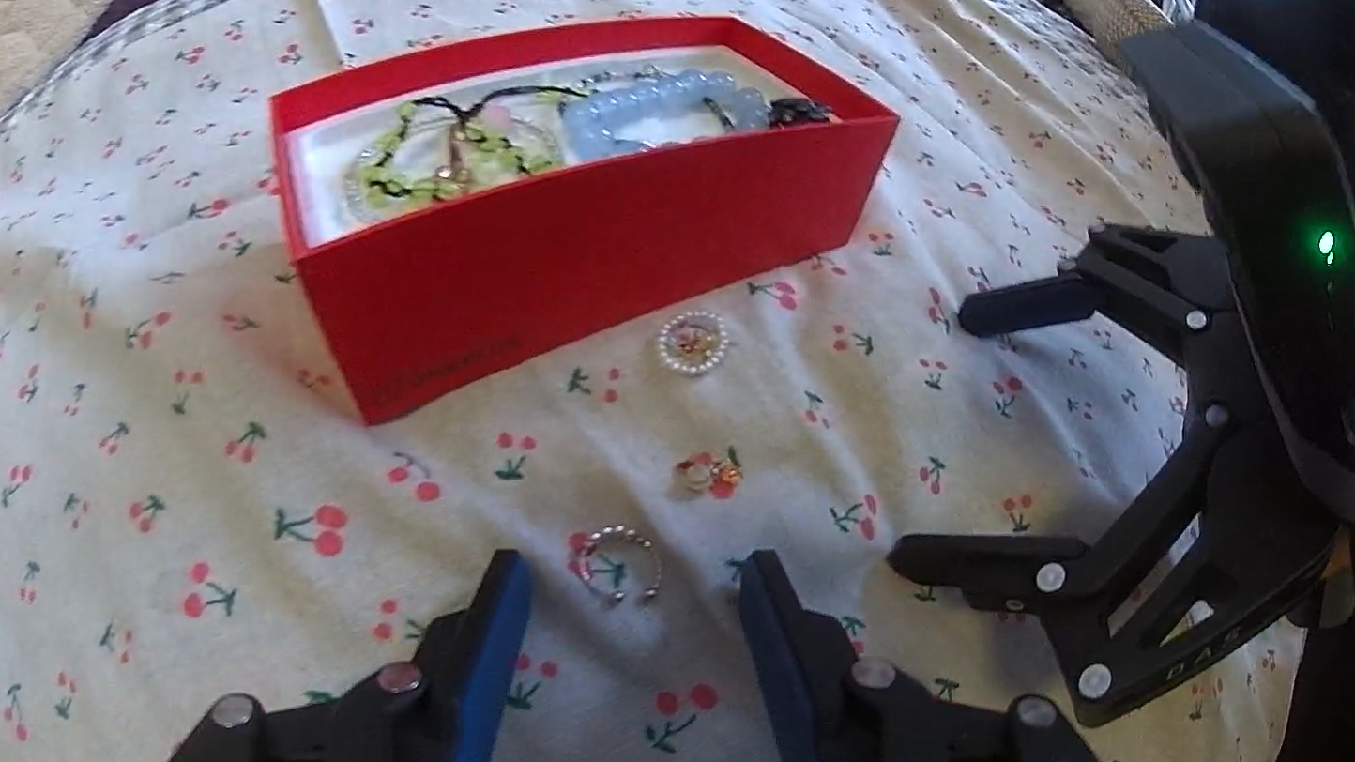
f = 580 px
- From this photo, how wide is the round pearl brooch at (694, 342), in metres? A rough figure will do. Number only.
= 0.02
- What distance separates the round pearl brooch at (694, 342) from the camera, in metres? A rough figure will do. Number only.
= 0.16
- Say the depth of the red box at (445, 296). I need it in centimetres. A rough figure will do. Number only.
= 12
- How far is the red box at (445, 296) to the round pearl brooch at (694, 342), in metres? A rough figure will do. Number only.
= 0.07
